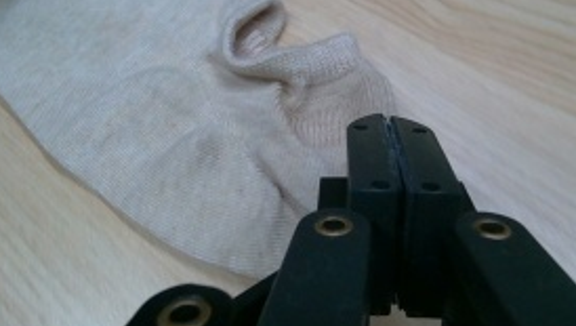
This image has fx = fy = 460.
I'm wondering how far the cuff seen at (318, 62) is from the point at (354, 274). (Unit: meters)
~0.075m.
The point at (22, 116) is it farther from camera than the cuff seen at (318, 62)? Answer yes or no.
Yes.
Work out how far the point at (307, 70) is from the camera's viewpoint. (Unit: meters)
~0.122m.
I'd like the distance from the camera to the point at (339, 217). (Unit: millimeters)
~71mm.
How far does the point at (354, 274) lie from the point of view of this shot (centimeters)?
~5.9cm.
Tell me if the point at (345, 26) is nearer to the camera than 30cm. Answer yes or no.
Yes.
